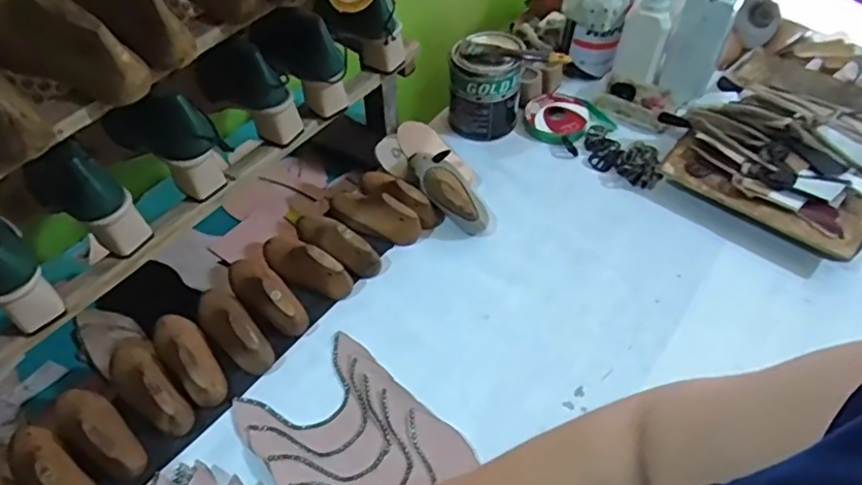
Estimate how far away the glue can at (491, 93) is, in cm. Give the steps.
Endpoints: (487, 31), (487, 140)
Real size ≈ 16.5 cm
Apparent size = 140 - 31 = 109 px
Focal length ≈ 610 px
Distance = focal length · real size / apparent size = 610 · 16.5 / 109 = 92.3 cm
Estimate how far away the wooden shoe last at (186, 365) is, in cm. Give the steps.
Endpoints: (164, 315), (216, 406)
Real size ≈ 12.0 cm
Apparent size = √((216 - 164)² + (406 - 315)²) = 105 px
Distance = focal length · real size / apparent size = 610 · 12.0 / 105 = 69.7 cm
